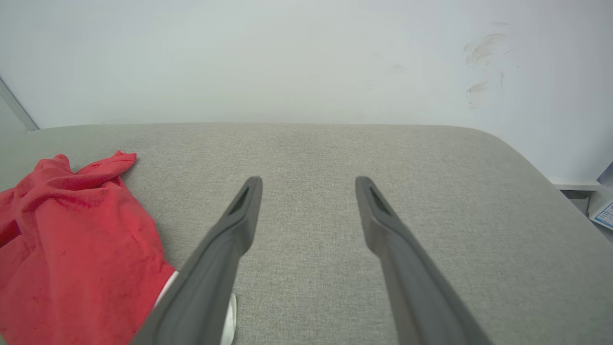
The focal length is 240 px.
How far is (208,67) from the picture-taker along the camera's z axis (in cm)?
59.6

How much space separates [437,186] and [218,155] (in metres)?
0.325

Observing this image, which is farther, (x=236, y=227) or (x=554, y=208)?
(x=554, y=208)

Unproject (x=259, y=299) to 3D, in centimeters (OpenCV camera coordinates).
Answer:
(-4.1, 11.5, 20.5)

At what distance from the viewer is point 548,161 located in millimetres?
671

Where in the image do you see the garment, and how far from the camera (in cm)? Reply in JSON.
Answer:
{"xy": [72, 239], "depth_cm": 19.9}

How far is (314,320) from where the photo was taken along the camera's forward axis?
0.192 meters

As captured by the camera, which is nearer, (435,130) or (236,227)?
(236,227)

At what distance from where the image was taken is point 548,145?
0.641 meters

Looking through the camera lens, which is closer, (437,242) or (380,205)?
(380,205)

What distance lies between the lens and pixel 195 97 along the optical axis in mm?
649

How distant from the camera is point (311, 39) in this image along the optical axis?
0.540m

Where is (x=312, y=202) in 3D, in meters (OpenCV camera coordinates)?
(0.008, 0.040, 0.287)

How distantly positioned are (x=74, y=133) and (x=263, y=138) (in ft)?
1.389

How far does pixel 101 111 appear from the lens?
2.313 feet

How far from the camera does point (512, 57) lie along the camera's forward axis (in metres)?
0.523

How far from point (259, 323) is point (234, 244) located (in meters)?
0.156

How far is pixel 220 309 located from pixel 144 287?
0.186 m
